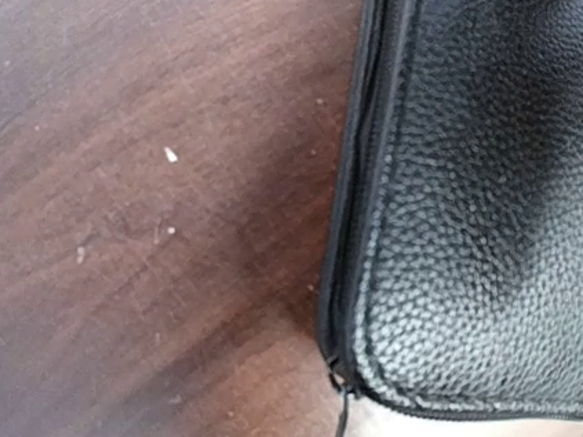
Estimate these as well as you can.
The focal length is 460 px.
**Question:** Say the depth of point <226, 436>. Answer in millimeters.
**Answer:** 124mm.

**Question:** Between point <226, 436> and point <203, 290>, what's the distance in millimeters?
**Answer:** 44mm.

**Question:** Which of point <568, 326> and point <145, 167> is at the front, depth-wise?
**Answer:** Point <568, 326>.

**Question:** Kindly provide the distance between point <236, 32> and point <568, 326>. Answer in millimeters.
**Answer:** 124mm.

